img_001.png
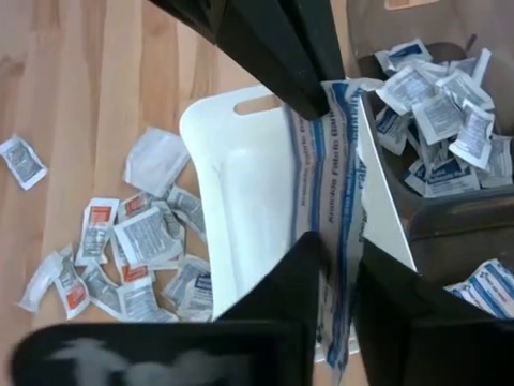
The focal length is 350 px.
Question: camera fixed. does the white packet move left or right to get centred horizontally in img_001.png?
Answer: Right.

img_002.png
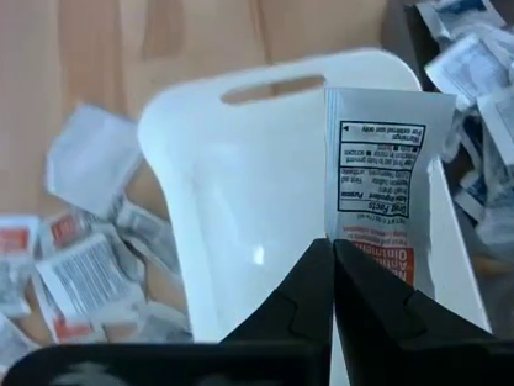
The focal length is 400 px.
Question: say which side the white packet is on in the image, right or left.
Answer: Left.

